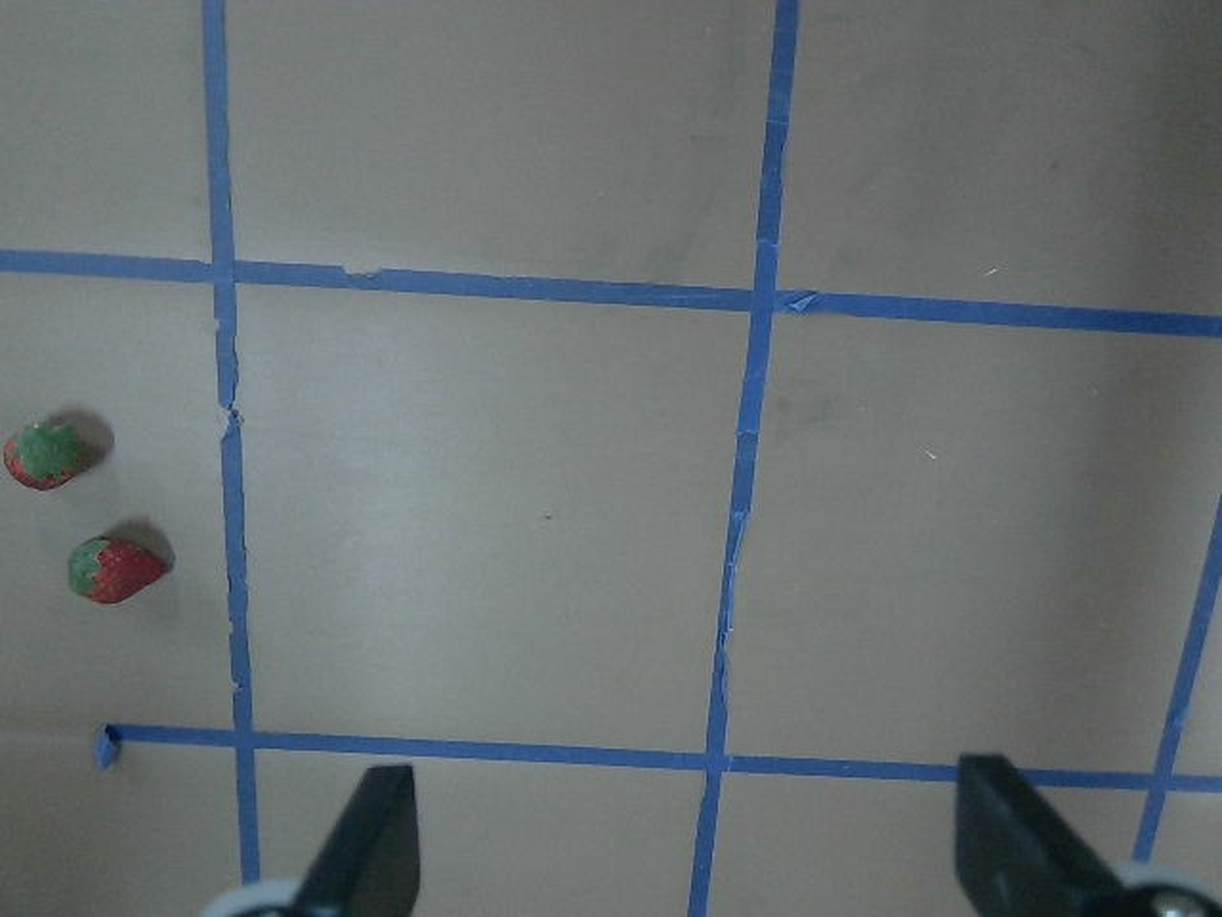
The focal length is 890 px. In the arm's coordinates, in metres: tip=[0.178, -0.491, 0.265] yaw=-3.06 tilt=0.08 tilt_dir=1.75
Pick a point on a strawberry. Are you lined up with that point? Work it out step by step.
Strawberry: pixel (107, 568)
Where the gripper would land: (640, 480)
Offset right in the picture: about -0.242 m
Offset up in the picture: about -0.029 m
Picture right, in the arm's axes = (cos(yaw), sin(yaw)) = (cos(-3.06), sin(-3.06)) = (-0.997, -0.082)
Picture up, in the arm's axes = (-sin(yaw), cos(yaw)) = (0.082, -0.997)
Move = offset right * picture right + offset up * picture up = -0.242 * (-0.997, -0.082) + (-0.029) * (0.082, -0.997) = (0.239, 0.049) m
New position = tip + move = (0.178, -0.491) + (0.239, 0.049) = (0.417, -0.442) m
Distance to move = sqrt(0.239^2 + 0.049^2) = 0.244 m
Lined up (within 0.02 m)? 0.244 >= 0.02, so no
